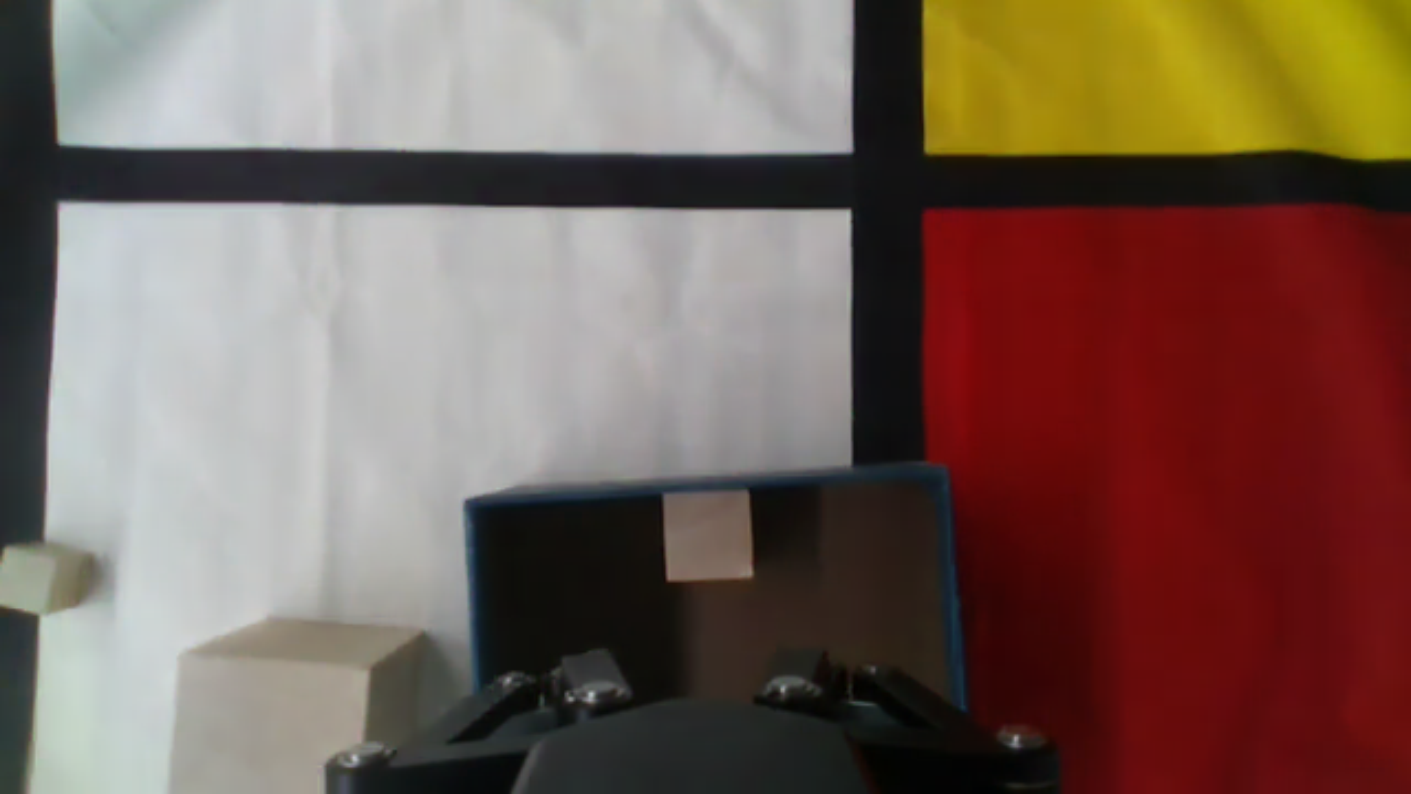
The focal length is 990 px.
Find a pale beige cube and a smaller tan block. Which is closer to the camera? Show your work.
Pale beige cube: at (298, 695), depth ≈ 28.9 cm
Smaller tan block: at (40, 578), depth ≈ 33.9 cm
Compare the depths: 28.9 < 33.9
Closer: pale beige cube
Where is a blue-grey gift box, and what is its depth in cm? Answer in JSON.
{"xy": [505, 578], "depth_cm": 33.5}
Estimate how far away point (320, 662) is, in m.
0.296
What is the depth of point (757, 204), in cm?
35.6
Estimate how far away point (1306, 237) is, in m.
0.357
